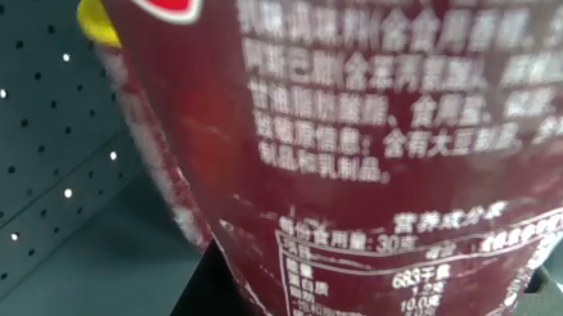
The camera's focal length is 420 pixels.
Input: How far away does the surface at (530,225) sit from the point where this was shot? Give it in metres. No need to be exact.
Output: 0.05 m
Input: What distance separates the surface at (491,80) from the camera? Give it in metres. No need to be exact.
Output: 0.04 m
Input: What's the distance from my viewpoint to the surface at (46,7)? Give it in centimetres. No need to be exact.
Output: 31 cm
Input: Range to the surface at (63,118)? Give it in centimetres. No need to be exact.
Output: 34 cm
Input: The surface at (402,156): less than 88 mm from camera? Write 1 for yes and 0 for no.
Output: 1
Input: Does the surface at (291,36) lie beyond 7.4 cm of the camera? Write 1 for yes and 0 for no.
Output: 0
